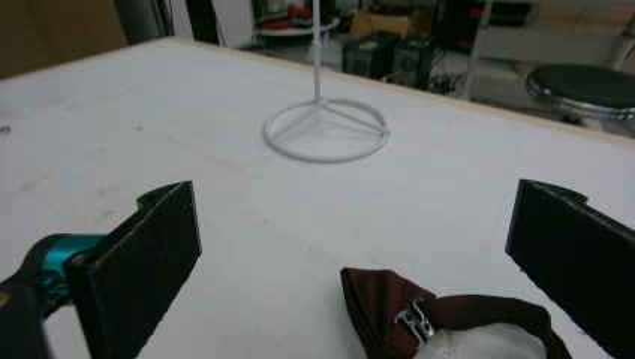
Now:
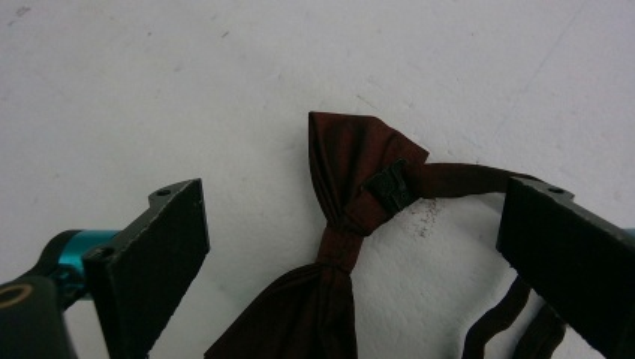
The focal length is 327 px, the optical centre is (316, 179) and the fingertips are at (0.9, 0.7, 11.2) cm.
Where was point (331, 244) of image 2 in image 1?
out of view
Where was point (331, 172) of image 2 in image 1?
[368, 311]
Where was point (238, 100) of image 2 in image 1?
[279, 268]
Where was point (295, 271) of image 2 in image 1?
out of view
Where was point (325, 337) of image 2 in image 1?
out of view
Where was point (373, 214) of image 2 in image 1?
[409, 341]
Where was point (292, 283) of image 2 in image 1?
out of view
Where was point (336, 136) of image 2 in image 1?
[364, 285]
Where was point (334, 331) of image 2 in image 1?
out of view
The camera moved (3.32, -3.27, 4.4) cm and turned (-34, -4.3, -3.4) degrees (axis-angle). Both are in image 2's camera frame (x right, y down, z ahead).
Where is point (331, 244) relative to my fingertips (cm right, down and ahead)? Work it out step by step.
In image 1: out of view, so can't triangulate
Depth ~ 13.7 cm
Right of the camera = (x - centre x) * depth / focal length = (331 - 316) * 13.7 / 327 = 0.6 cm
Down from the camera = (y - centre y) * depth / focal length = (244 - 179) * 13.7 / 327 = 2.7 cm
Offset = (right, down, depth) - fingertips = (0.6, 2.7, 13.7) - (0.9, 0.7, 11.2) = (-0.3, 2.0, 2.5) cm
If I closed now, would that point be between the fingertips? no
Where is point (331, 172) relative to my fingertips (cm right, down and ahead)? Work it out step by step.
In image 1: (368, 311)
Lens distortion: small
With the camera's turn undone = (368, 311) rotated by (34, 4.3, 3.4) degrees = (389, 113)
Shift in y = 113 - 172 = -59 px
Pixels from centre = 113 - 179 = -66 px
Depth = (focal length * move down - pixels from centre * move ahead) / shift = (327 * (-3.27) - (-66) * 4.4) / (-59) = (-1069.29 - (-290.4)) / (-59) = -778.89 / (-59) = 13.2 cm
Right of the camera = (x - centre x) * depth / focal length = (331 - 316) * 13.2 / 327 = 0.6 cm
Down from the camera = (y - centre y) * depth / focal length = (172 - 179) * 13.2 / 327 = -0.3 cm
Offset = (right, down, depth) - fingertips = (0.6, -0.3, 13.2) - (0.9, 0.7, 11.2) = (-0.3, -1.0, 2.0) cm
If I closed now, would that point be between the fingertips? no
